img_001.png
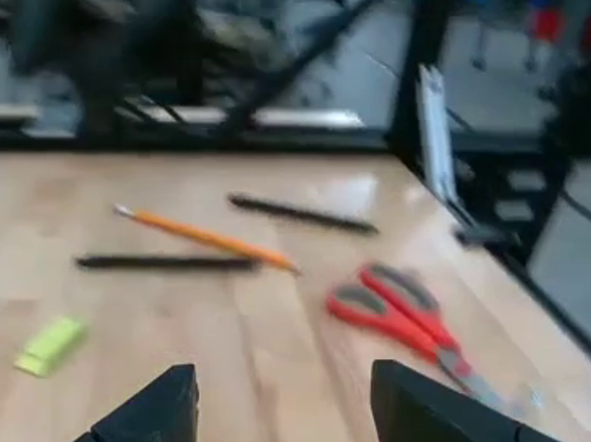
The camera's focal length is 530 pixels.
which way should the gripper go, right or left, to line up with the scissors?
Right.
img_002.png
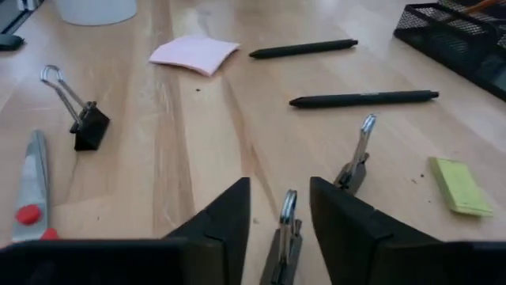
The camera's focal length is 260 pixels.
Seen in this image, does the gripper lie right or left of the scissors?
Right.
